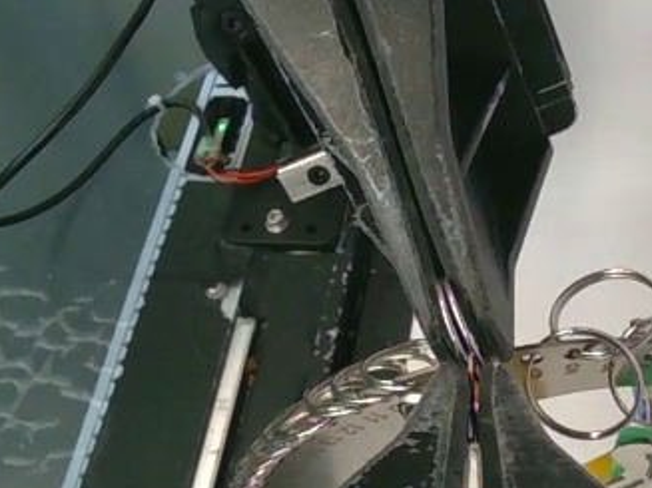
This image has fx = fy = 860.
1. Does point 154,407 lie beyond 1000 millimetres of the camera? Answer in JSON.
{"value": false}
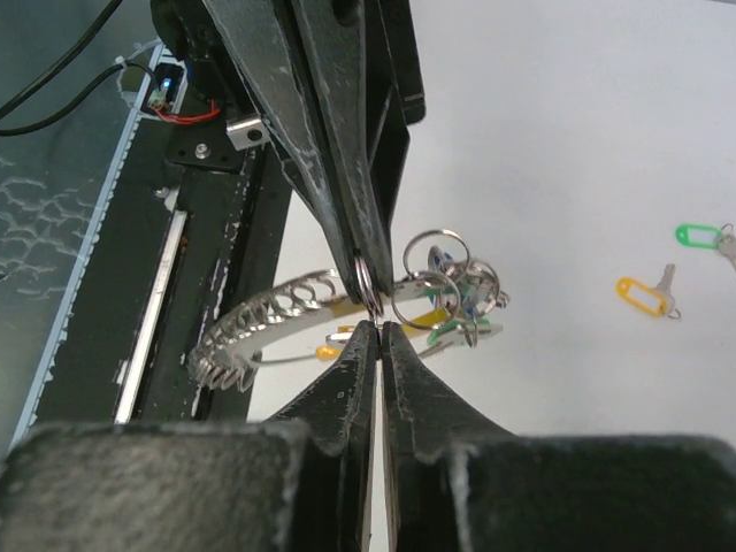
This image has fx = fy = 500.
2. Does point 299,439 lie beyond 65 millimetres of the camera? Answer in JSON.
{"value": false}
